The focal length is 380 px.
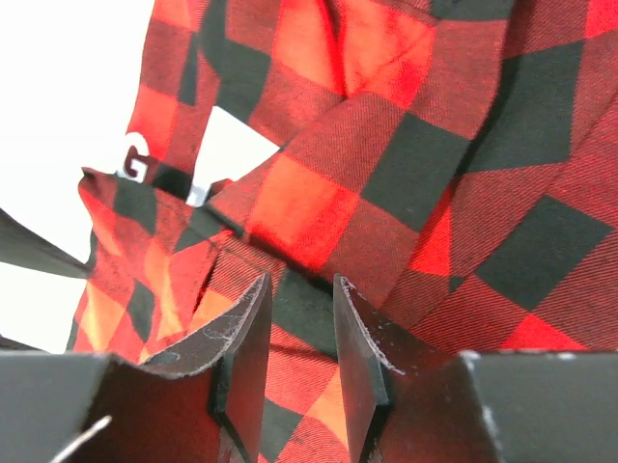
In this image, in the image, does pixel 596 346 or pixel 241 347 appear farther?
pixel 596 346

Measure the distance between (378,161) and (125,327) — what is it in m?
0.202

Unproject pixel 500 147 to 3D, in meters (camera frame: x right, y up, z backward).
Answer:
(0.075, 0.033, -0.145)

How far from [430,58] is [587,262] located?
3.86 inches

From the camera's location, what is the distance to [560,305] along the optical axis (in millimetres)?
141

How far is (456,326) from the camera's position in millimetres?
159

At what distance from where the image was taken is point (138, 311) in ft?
0.795

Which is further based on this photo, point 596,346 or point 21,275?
point 21,275

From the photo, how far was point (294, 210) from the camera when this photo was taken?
168 mm

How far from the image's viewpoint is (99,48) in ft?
0.859

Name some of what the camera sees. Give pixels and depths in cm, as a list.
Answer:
- shirt (406,163): 15.6 cm

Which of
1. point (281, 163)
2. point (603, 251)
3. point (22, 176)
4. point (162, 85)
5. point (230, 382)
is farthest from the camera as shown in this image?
point (22, 176)

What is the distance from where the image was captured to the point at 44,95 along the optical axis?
30.5 centimetres

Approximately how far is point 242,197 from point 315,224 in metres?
0.037

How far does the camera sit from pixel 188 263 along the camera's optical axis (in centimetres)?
18.5

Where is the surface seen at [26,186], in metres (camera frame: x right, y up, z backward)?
(-0.256, 0.042, -0.341)

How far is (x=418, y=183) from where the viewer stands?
0.511ft

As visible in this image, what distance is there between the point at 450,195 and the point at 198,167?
0.139 metres
